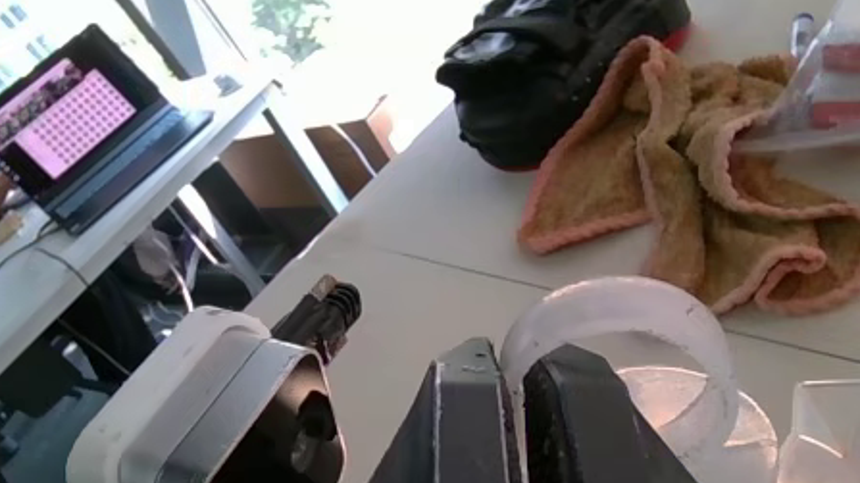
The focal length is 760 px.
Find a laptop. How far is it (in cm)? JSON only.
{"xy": [85, 127], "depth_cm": 150.5}
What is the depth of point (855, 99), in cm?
40.6
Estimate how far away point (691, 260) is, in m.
0.422
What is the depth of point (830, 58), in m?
0.409
